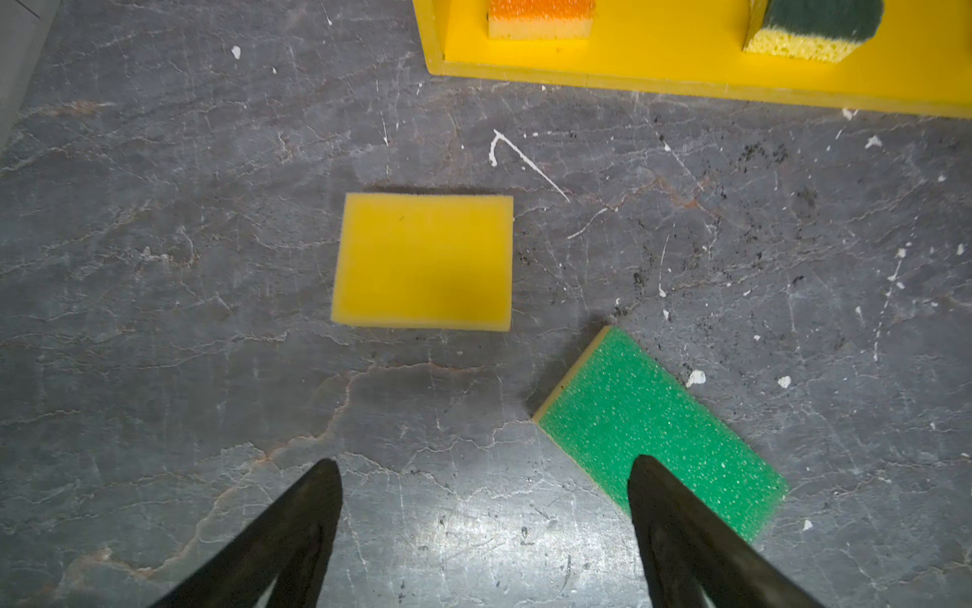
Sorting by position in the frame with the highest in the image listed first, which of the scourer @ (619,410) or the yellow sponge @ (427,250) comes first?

the yellow sponge

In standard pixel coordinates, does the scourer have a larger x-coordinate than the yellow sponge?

yes

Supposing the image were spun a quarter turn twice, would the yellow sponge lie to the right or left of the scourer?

right

